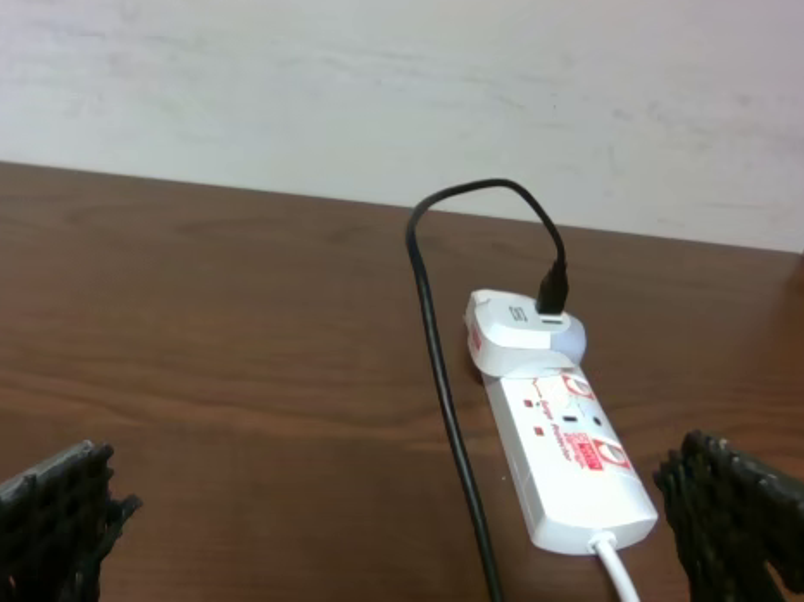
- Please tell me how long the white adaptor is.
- 164 millimetres
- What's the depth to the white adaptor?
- 270 millimetres
